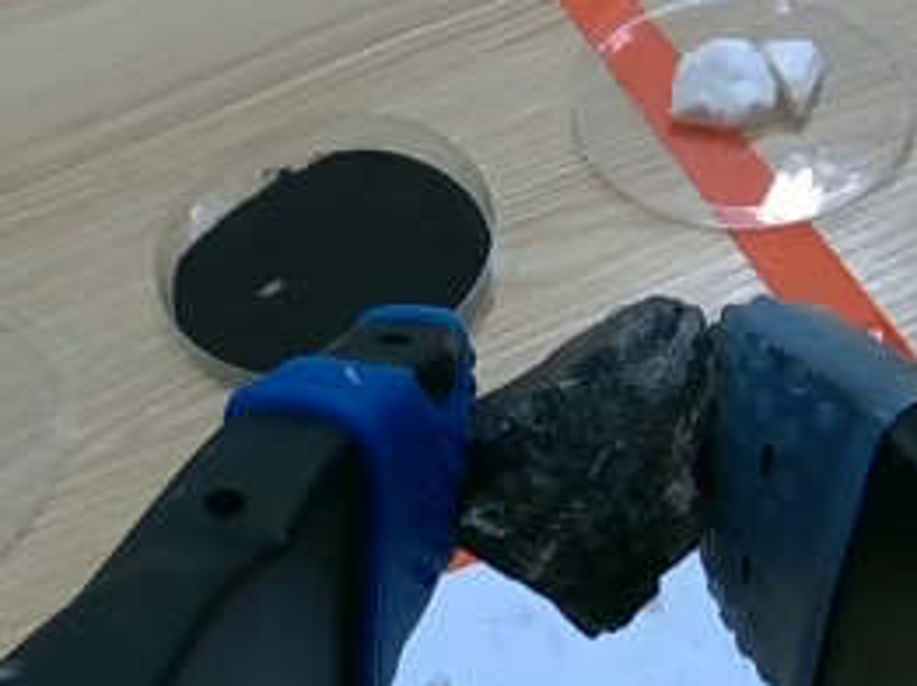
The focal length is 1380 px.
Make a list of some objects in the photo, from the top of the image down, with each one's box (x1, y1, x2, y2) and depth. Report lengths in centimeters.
white rock: [672, 38, 777, 130]; 36.8 cm
white rock: [760, 38, 822, 119]; 36.9 cm
petri dish with black powder: [158, 116, 494, 378]; 36.9 cm

